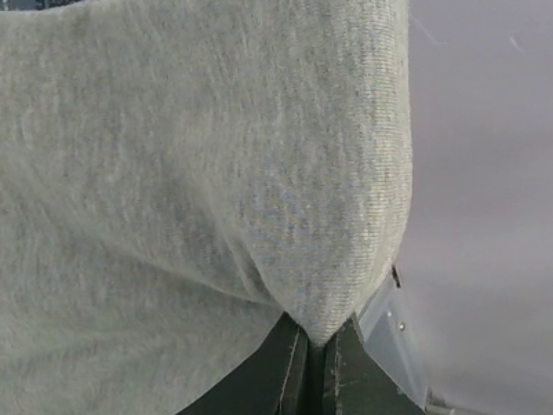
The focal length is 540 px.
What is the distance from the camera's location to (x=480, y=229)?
479 millimetres

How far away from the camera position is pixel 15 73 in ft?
0.585

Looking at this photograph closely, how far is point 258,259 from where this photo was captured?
131 mm

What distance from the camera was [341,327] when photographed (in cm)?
11.7

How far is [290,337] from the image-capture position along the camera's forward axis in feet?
0.372

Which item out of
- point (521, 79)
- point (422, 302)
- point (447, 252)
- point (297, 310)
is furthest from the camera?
point (422, 302)

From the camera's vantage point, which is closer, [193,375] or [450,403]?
[193,375]

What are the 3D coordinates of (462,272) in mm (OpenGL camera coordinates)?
(187, -65, -520)

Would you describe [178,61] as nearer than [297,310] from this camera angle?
No

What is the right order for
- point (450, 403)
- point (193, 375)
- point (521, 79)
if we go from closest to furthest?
point (193, 375)
point (521, 79)
point (450, 403)

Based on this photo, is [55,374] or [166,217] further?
[55,374]

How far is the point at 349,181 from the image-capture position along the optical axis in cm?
11.9

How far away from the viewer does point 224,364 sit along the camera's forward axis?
0.162m

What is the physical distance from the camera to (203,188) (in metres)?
0.148

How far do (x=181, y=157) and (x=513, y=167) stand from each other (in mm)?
350

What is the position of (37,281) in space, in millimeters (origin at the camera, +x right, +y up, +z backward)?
(-80, -26, -194)

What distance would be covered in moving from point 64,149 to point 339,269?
10.1 cm

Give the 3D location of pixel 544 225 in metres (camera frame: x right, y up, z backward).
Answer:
(0.230, -0.015, -0.437)

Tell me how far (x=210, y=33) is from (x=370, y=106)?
0.159 feet

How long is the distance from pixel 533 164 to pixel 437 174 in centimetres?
8.6

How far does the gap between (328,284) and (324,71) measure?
0.048 metres

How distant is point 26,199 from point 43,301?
1.39 inches

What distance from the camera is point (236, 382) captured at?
0.090 m
